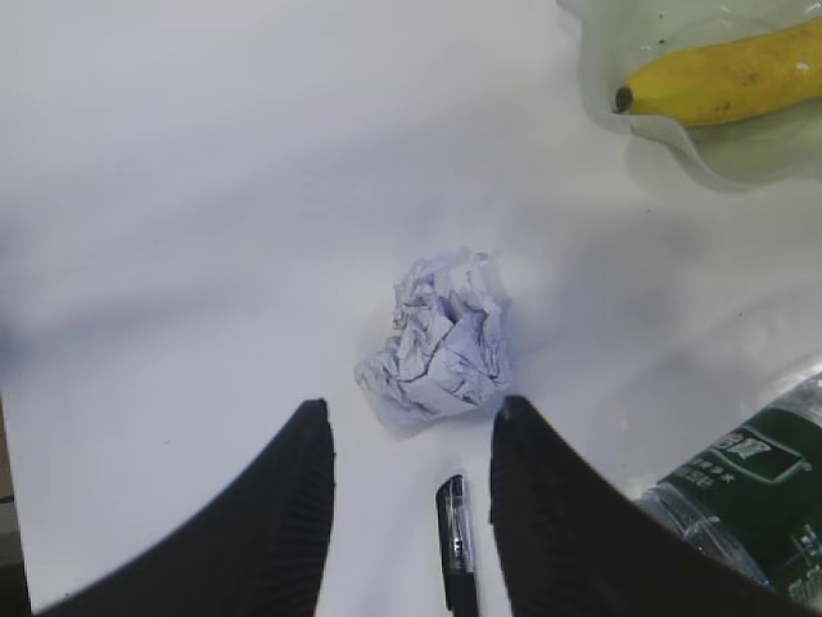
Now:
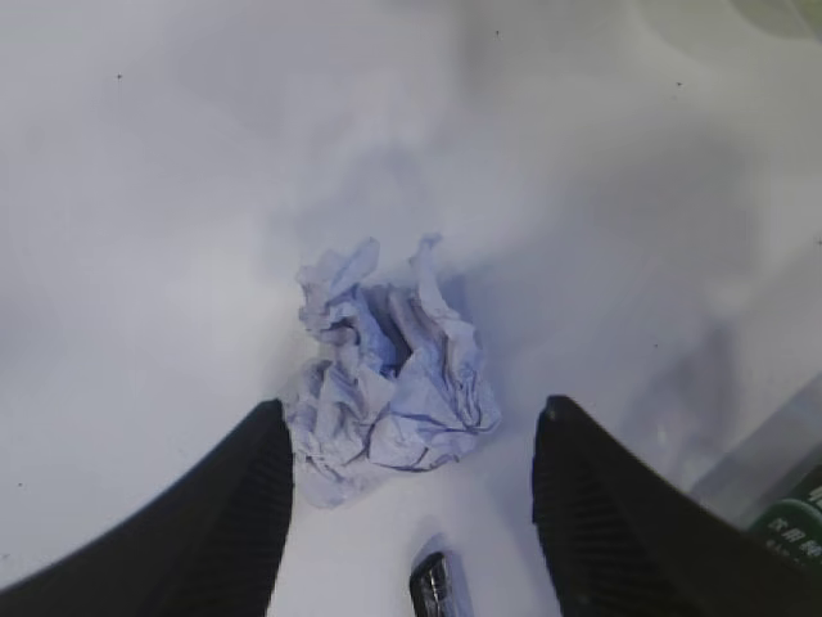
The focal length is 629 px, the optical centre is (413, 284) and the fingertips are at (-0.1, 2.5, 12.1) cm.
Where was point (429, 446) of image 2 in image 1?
[465, 378]
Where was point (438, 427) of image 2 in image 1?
[471, 365]
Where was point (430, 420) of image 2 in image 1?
[467, 360]
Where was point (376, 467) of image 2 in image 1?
[431, 384]
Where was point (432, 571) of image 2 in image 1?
[453, 485]
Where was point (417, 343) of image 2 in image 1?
[465, 313]
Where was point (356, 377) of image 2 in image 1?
[426, 323]
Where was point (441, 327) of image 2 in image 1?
[482, 305]
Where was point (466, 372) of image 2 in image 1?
[493, 340]
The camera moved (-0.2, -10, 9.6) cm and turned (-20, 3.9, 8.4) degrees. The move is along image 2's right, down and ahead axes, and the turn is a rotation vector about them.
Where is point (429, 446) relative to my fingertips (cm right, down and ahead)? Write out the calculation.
Match in image 1: (465, 378)
Lens distortion: small
With the camera's turn undone = (465, 378) rotated by (20, -3.9, -8.4) degrees = (419, 151)
Parallax in y = 151 − 446 = -295 px
Pixels from centre = 151 − 284 = -133 px
Depth = (focal length × move down − pixels from centre × move ahead) / parallax = (629 × (-10) − (-133) × 9.6) / (-295) = (-6290 − (-1276.8)) / (-295) = -5013.2 / (-295) = 17.0 cm
Right of the camera = (x − centre x) × depth / focal length = (429 − 413) × 17.0 / 629 = 0.4 cm
Down from the camera = (y − centre y) × depth / focal length = (446 − 284) × 17.0 / 629 = 4.4 cm
From the fingertips = (right, down, depth) − fingertips = (0.4, 4.4, 17.0) − (-0.1, 2.5, 12.1) = (0.5, 1.9, 4.9) cm
Between the fingers? no
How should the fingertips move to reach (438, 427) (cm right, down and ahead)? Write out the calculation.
Match in image 1: (471, 365)
Lens distortion: small
With the camera's turn undone = (471, 365) rotated by (20, -3.9, -8.4) degrees = (423, 137)
Parallax in y = 137 − 427 = -290 px
Pixels from centre = 137 − 284 = -147 px
Depth = (focal length × move down − pixels from centre × move ahead) / parallax = (629 × (-10) − (-147) × 9.6) / (-290) = (-6290 − (-1411.2)) / (-290) = -4878.8 / (-290) = 16.8 cm
Right of the camera = (x − centre x) × depth / focal length = (438 − 413) × 16.8 / 629 = 0.7 cm
Down from the camera = (y − centre y) × depth / focal length = (427 − 284) × 16.8 / 629 = 3.8 cm
From the fingertips = (right, down, depth) − fingertips = (0.7, 3.8, 16.8) − (-0.1, 2.5, 12.1) = (0.8, 1.3, 4.7) cm
Between the fingers? no
